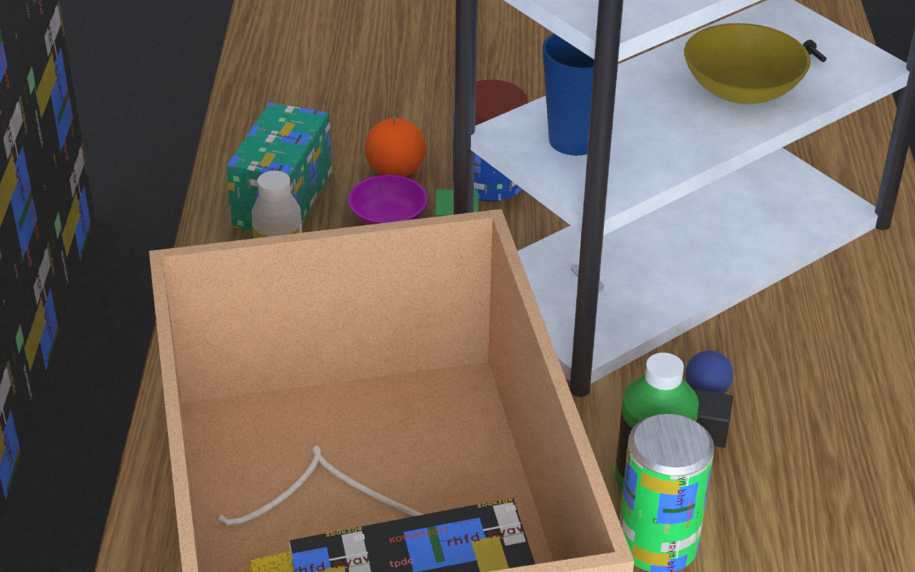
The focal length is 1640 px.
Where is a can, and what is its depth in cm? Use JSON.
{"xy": [665, 491], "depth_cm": 125.7}
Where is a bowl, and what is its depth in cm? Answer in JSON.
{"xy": [387, 199], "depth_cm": 169.4}
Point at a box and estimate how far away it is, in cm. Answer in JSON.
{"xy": [282, 151], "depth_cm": 163.2}
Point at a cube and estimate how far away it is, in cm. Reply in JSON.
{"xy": [715, 415], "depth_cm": 141.5}
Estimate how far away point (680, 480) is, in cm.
124.9
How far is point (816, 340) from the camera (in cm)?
154.1
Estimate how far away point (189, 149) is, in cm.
280.1
